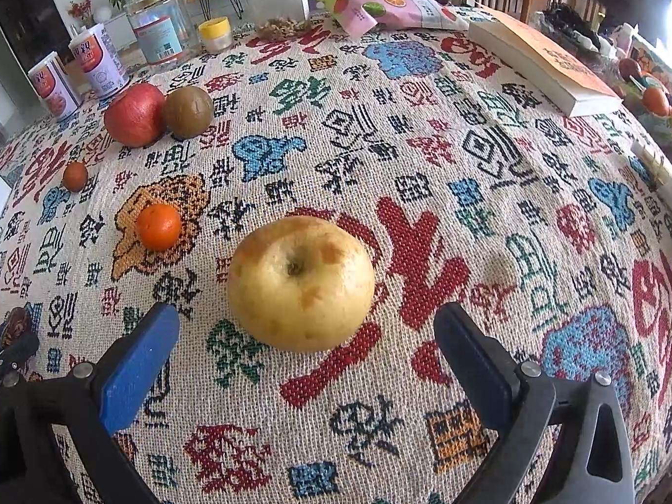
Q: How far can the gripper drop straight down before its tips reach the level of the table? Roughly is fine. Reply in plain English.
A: The drop is 32 mm.
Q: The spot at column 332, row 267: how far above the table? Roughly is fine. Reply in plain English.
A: Its height is 49 mm.
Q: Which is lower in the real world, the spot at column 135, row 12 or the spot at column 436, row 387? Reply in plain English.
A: The spot at column 436, row 387 is lower.
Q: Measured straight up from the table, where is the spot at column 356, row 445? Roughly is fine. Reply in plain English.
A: It's 0 mm up.
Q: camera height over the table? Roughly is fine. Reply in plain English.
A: The camera is at 157 mm.
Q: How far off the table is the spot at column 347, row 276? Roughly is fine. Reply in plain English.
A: It's 45 mm up.
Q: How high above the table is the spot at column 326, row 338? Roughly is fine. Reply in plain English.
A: Its height is 33 mm.
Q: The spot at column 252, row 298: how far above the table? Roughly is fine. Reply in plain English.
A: Its height is 46 mm.
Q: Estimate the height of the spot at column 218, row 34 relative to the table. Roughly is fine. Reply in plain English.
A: It's 28 mm up.
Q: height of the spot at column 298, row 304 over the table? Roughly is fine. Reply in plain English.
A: It's 47 mm up.
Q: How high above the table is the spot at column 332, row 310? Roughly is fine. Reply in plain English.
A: It's 43 mm up.
